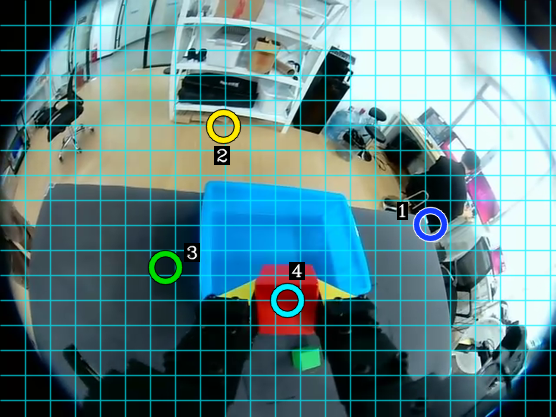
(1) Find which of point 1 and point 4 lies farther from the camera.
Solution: point 1
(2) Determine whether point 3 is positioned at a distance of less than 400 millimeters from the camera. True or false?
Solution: true
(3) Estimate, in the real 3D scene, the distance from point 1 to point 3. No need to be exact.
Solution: about 1982 millimeters
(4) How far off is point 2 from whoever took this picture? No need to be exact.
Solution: about 1428 millimeters
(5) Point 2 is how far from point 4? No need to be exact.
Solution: about 1662 millimeters
